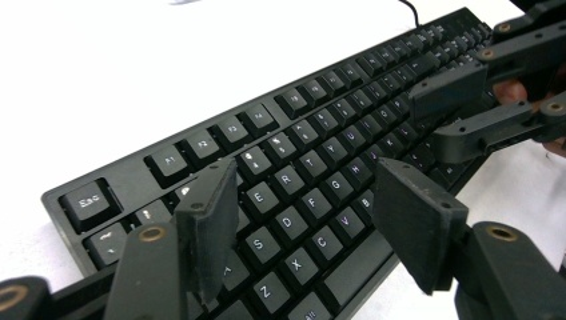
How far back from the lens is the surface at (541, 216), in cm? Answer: It's roughly 23.7 centimetres from the lens.
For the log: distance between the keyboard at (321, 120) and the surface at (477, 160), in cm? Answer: Looks like 13.3 centimetres.
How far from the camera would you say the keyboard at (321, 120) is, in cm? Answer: It's 18.4 centimetres away.
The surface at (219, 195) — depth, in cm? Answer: Its depth is about 7.8 centimetres.
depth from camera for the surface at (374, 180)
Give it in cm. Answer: Around 18.2 centimetres.
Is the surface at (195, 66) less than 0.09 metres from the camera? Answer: no
